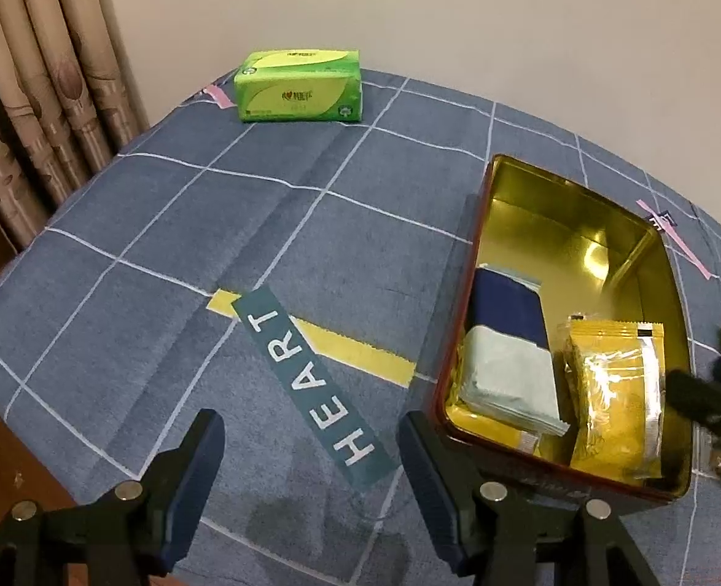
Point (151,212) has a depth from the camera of 11.2 in.
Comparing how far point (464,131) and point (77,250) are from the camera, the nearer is point (77,250).
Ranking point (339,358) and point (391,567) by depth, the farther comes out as point (339,358).
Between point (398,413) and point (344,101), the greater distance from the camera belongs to point (344,101).
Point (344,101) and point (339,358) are 11.0 in apart.
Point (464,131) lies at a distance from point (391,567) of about 16.4 in.
